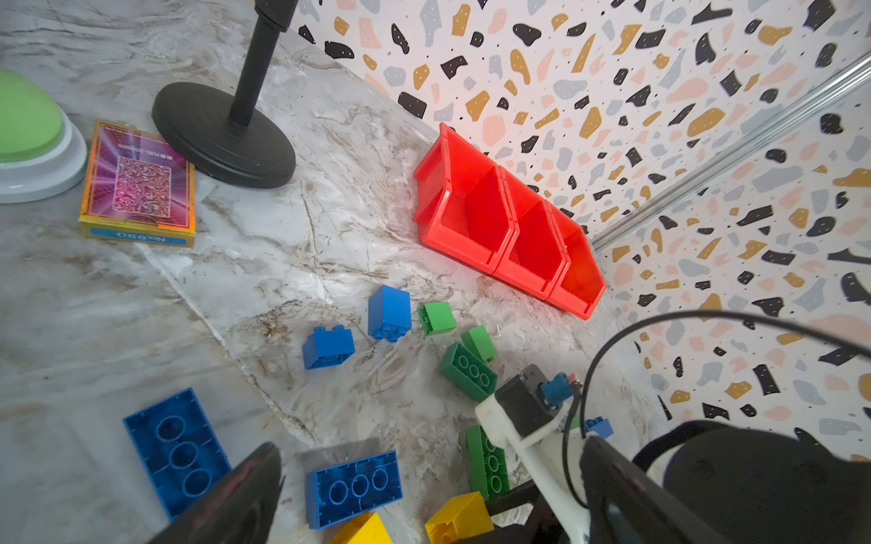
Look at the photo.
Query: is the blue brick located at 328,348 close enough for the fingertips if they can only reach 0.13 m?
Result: No.
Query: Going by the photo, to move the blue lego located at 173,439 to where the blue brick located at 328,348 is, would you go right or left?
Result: Right.
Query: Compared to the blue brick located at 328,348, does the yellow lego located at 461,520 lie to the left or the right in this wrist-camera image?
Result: Right.
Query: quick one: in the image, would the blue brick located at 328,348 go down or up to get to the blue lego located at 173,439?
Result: Down.
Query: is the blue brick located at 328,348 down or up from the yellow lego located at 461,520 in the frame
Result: Up.
